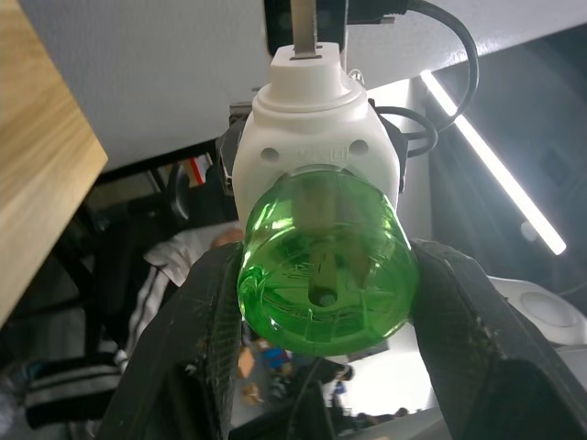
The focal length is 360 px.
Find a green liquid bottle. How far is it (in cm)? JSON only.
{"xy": [328, 275], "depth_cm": 8.0}
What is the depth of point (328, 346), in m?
0.090
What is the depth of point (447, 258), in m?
0.080
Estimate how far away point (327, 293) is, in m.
0.082
